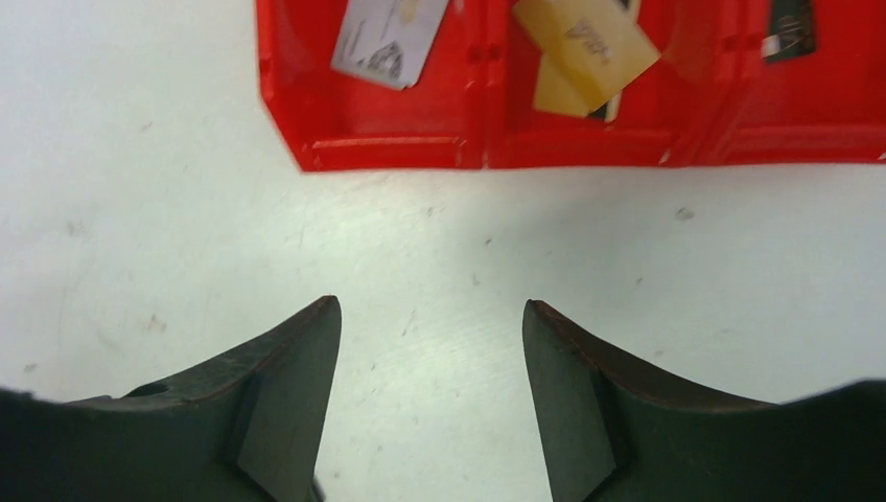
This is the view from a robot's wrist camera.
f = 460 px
Input: Is the gripper going to be short of the black VIP card at (789, 42) even after moving 37 centimetres in the direction it points?
Output: no
Input: How far left or right of the fingertips is the black VIP card at (789, 42)? Use a full sentence.
Output: To line the gripper up with the black VIP card at (789, 42), it needs to move 21.6 centimetres to the right.
